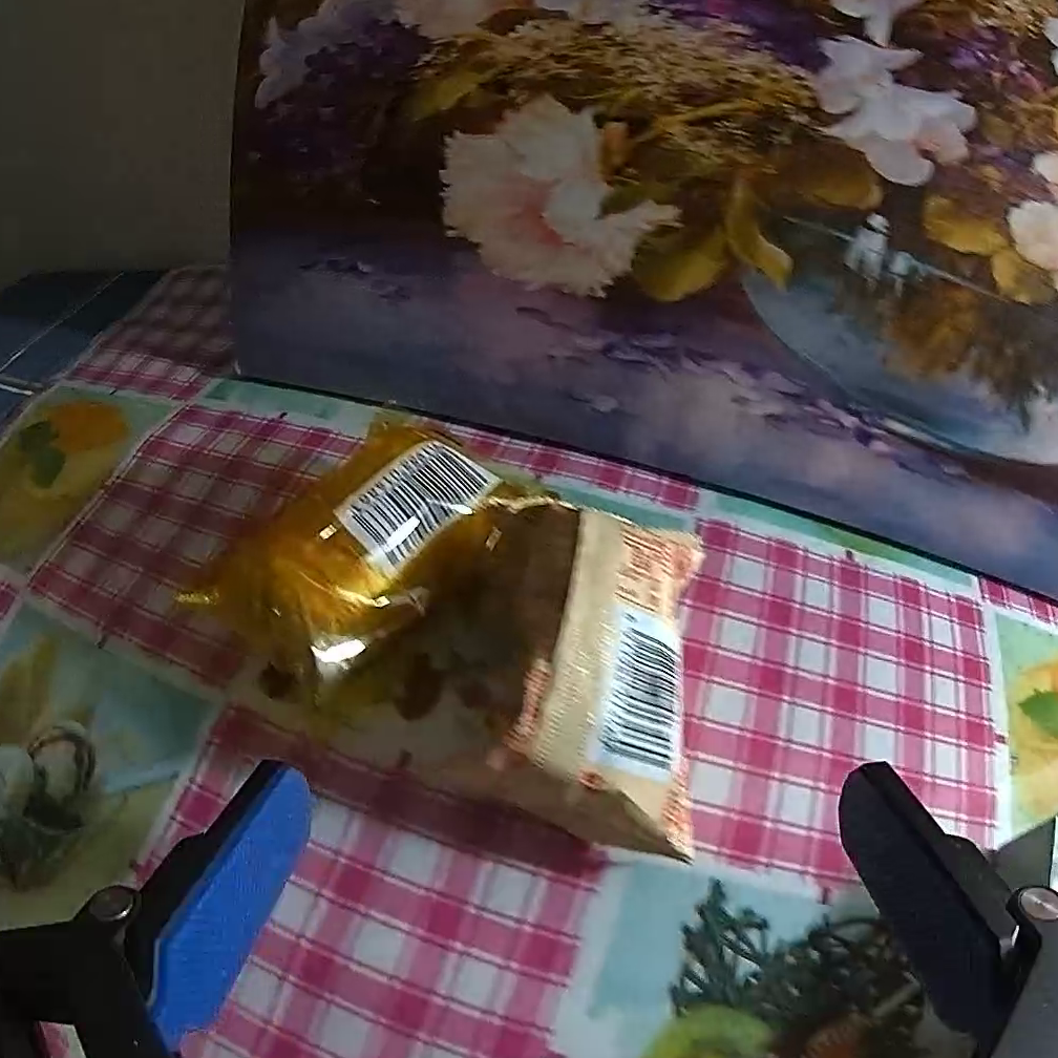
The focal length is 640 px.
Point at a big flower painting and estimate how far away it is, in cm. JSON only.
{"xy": [978, 216], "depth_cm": 15.8}
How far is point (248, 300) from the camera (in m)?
0.256
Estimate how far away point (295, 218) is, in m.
0.227
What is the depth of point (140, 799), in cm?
15.7
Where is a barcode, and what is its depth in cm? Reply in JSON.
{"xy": [429, 486], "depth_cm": 18.3}
